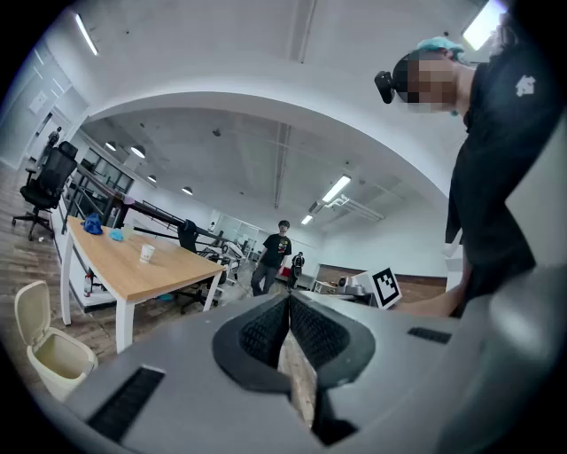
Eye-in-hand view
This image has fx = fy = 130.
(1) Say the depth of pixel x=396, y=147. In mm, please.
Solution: I'd say 888 mm.
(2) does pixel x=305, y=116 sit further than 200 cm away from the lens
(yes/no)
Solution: no
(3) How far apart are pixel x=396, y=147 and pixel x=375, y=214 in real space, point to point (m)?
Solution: I get 2.525 m.
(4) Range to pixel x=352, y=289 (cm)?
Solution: Looks like 20.3 cm.
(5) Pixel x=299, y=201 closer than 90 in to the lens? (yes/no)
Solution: no
